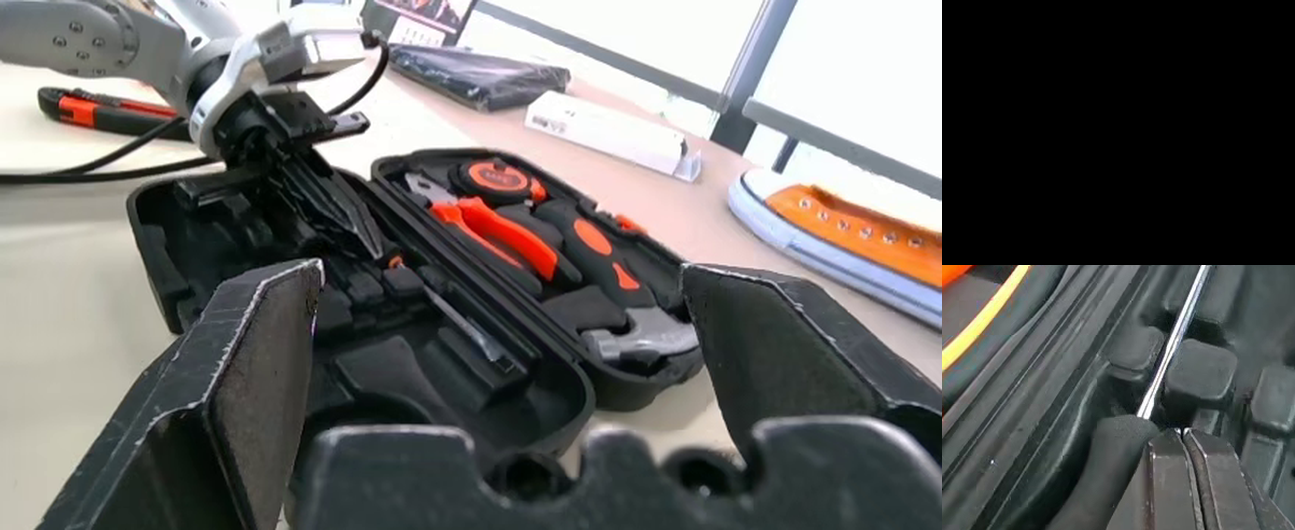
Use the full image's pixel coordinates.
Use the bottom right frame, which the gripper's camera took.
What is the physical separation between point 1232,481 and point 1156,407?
4.5cm

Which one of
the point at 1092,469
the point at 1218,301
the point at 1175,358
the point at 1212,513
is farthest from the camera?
the point at 1218,301

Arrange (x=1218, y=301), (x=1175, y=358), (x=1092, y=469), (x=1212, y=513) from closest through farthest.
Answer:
(x=1212, y=513), (x=1092, y=469), (x=1175, y=358), (x=1218, y=301)

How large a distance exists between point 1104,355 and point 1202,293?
4.5 cm

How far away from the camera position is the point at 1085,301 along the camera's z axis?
0.395 ft

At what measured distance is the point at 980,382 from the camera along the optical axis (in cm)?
9.9

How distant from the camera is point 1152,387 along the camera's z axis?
112 mm

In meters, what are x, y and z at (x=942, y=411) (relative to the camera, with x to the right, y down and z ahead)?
(-0.041, 0.003, 0.101)

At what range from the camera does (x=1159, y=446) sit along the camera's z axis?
8.6cm

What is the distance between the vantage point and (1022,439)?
0.299 feet

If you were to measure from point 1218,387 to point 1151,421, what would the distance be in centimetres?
2.0

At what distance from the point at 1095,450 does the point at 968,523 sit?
31 mm

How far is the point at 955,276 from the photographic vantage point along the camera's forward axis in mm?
135

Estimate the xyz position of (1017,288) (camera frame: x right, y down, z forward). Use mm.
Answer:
(-27, -30, 120)

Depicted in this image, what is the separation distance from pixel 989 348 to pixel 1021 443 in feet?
0.100

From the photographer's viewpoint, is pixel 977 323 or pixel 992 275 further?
pixel 992 275

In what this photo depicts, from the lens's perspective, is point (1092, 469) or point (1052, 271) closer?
point (1092, 469)

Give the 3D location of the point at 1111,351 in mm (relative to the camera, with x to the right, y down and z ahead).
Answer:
(-2, -12, 114)

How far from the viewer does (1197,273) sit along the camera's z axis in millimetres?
143

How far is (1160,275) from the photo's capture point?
135mm

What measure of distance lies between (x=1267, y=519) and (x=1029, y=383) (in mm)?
62

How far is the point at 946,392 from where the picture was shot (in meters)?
0.102
